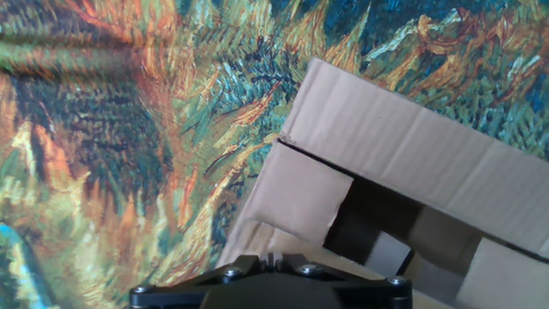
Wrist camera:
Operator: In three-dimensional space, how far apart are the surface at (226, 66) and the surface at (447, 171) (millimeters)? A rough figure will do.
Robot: 235mm
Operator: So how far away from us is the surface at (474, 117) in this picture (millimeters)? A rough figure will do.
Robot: 381mm
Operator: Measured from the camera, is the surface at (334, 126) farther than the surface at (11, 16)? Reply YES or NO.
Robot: NO
